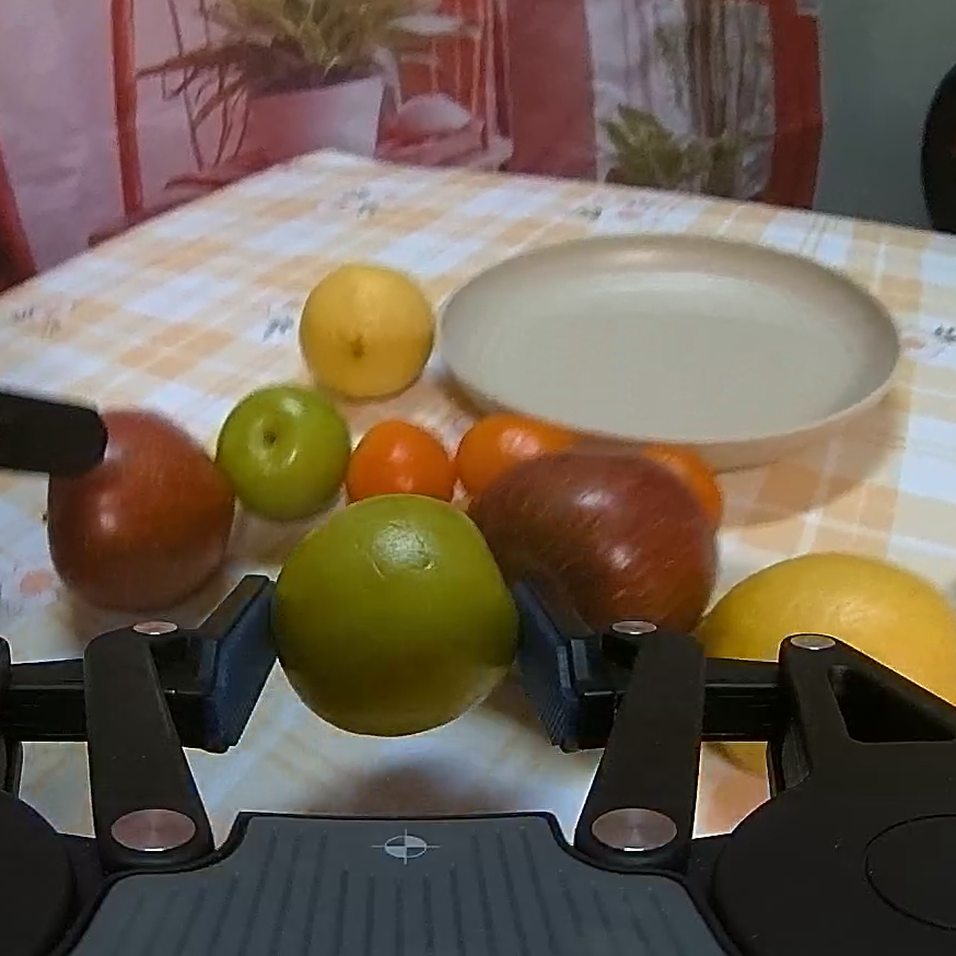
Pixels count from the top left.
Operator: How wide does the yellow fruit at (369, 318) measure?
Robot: 5.4 cm
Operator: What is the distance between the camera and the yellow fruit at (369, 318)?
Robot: 31.6 cm
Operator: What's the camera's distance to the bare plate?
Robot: 33.1 cm
